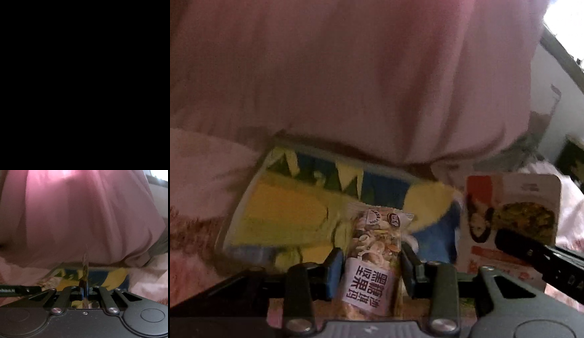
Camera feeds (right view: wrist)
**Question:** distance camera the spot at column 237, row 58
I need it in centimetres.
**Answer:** 43.2

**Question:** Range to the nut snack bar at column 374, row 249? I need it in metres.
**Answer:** 0.140

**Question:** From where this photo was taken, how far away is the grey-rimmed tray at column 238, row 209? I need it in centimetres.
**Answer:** 27.1

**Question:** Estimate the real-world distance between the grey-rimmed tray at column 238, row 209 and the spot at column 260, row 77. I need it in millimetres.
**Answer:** 327

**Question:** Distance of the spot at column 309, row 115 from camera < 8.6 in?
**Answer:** no

